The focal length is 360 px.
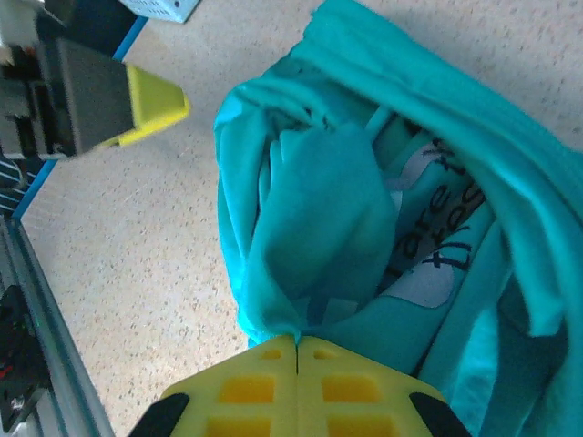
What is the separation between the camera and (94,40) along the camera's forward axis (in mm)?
624

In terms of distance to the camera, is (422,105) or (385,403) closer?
(385,403)

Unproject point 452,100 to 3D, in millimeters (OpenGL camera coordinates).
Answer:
(74, 57, -165)

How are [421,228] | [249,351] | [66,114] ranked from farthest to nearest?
[66,114]
[421,228]
[249,351]

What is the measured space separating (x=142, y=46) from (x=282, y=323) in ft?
1.992

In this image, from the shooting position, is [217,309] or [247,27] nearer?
[217,309]

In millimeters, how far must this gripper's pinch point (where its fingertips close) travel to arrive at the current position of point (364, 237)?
62

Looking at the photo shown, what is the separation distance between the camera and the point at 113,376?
0.325m

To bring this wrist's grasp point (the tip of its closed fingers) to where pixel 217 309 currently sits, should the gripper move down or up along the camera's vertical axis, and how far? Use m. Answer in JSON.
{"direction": "down", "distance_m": 0.035}

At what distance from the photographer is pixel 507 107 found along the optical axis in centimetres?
16.3

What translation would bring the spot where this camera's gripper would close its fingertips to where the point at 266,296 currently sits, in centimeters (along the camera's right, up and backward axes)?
(-0.9, 1.4, -0.7)

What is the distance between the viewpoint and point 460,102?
0.164 metres

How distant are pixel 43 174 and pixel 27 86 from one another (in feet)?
1.769

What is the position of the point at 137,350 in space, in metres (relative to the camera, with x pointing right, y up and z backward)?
(-0.141, -0.116, -0.320)

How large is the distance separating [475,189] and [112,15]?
0.708 meters

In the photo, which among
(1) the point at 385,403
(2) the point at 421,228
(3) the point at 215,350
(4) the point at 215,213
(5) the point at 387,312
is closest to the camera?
(1) the point at 385,403

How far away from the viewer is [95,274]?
1.323ft

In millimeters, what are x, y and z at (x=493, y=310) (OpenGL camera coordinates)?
(78, -35, -138)

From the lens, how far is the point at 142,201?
402 millimetres

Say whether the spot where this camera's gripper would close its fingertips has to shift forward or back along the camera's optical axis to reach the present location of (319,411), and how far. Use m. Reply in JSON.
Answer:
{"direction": "back", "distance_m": 0.035}

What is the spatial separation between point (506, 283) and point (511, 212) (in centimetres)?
3.0

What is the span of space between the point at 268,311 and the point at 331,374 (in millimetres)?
32

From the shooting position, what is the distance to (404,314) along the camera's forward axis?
128 mm

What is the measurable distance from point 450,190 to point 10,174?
28.92 inches

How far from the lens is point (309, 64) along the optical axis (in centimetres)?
21.4

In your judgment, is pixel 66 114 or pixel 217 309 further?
pixel 217 309

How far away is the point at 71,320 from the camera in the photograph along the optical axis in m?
0.396
